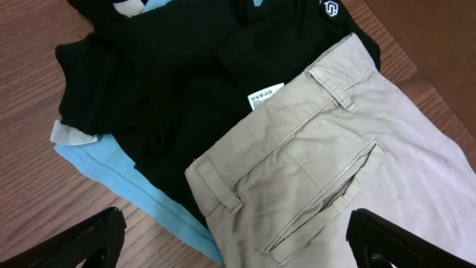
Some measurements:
Input: Is the gap between the gripper fingertips and the black garment near <166, 70> larger than 10 cm, measured in a straight line? Yes or no?
Output: yes
Input: If the robot picked up the black garment near <166, 70>, would it need to carry it left or right to reach the fabric near <336, 151>?
Output: right
Input: Toward the fabric near <336, 151> in the image: is the black garment near <166, 70> moved up or down?
Output: down
Input: Would the fingertips undershoot the level of the fabric near <336, 151> were the gripper moved 16 cm forward along its axis? Yes or no?
Output: no
